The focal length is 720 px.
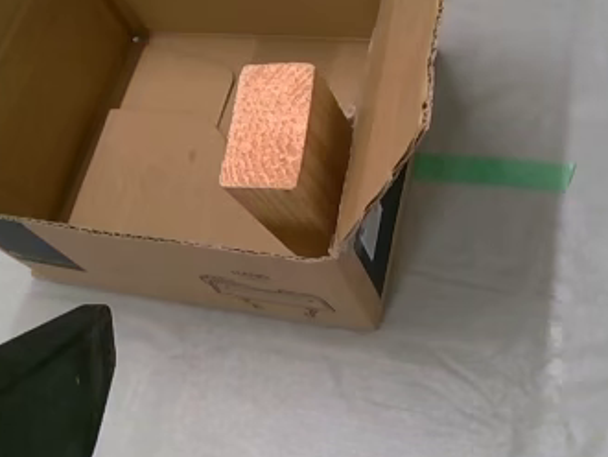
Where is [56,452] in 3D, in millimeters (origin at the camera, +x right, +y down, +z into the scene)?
(-30, 27, 89)

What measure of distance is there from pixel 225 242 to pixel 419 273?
117 mm

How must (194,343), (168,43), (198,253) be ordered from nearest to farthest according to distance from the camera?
(198,253), (194,343), (168,43)

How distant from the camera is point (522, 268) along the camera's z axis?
385 mm

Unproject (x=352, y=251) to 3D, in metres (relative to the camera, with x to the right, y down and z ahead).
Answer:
(0.022, 0.010, 0.314)

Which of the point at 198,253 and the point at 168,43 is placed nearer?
the point at 198,253

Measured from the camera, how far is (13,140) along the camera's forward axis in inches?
17.02

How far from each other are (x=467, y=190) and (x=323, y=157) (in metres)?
0.124

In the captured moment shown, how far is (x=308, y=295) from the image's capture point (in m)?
0.352

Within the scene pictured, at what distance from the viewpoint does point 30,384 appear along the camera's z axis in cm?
8.1

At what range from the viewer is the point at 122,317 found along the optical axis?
1.427 ft

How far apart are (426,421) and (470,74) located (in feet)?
0.703

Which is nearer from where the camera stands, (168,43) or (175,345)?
(175,345)

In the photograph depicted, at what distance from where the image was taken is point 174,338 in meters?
0.421

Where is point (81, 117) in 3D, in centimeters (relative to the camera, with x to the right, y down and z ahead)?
(-15.1, -7.6, 48.8)

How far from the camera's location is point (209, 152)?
46.4 centimetres

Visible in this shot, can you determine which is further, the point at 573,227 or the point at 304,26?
the point at 304,26

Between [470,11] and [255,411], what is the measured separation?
28.7 centimetres

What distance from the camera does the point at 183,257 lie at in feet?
1.123

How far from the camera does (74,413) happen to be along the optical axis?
0.093m

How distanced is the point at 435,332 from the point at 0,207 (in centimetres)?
26.4

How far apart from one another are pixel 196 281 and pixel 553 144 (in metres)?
0.216

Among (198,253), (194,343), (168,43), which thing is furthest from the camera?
(168,43)
